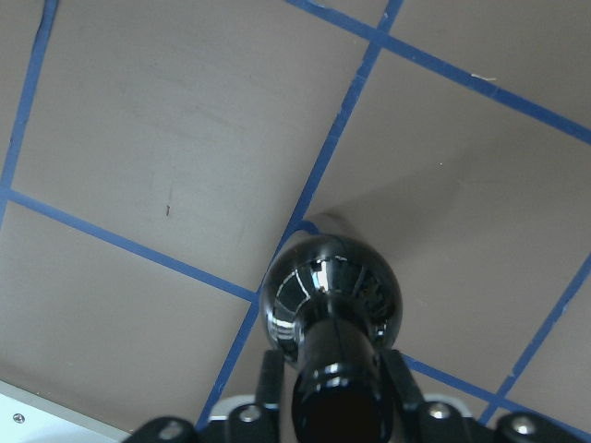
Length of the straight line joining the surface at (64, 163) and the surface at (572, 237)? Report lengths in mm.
429
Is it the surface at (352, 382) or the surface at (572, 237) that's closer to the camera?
surface at (352, 382)
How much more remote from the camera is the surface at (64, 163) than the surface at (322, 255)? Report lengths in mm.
161
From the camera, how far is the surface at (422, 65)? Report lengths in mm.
326
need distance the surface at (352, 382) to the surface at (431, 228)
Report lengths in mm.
258
